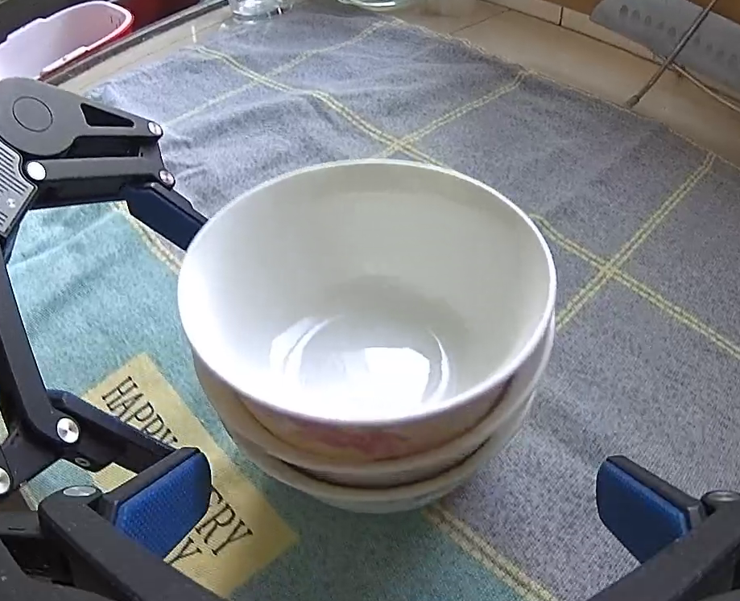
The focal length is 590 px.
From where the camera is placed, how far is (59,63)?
0.51 meters

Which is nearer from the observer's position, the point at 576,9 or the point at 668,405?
the point at 668,405

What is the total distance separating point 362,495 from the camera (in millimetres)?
161

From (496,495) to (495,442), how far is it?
0.209 feet

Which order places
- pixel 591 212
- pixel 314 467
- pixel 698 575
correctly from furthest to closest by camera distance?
pixel 591 212
pixel 314 467
pixel 698 575

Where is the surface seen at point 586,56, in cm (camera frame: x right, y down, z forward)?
(18.4, -21.2, 46.4)

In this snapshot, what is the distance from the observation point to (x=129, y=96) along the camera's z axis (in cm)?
43.7

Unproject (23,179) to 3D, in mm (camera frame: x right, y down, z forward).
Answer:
(-119, -42, 179)

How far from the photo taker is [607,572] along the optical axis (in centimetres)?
18.9

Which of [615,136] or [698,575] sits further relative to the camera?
[615,136]

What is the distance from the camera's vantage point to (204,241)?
0.18 m

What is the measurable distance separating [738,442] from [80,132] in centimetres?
30.0

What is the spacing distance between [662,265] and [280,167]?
9.02 inches

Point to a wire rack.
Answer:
(733,41)

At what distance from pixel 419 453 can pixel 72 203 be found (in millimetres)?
158

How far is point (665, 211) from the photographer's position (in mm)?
320

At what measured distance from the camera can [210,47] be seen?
487mm

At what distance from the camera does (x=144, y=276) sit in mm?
303
